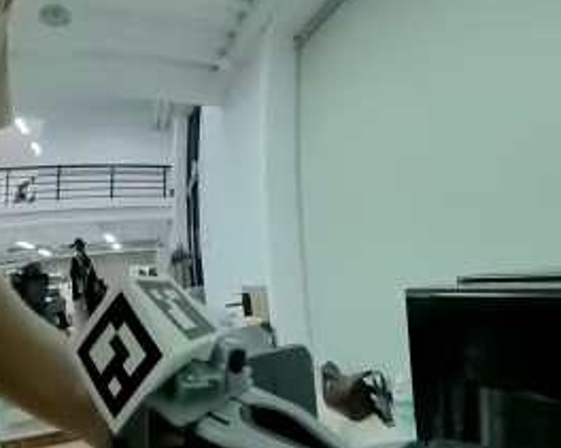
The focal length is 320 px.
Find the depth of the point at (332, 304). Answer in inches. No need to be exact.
63 inches
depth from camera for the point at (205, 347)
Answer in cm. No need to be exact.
21 centimeters
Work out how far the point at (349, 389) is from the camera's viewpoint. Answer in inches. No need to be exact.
49 inches
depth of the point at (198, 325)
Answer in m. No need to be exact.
0.22 meters
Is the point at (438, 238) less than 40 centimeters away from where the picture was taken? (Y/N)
N
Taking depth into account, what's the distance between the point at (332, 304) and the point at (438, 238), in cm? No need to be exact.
78 centimeters
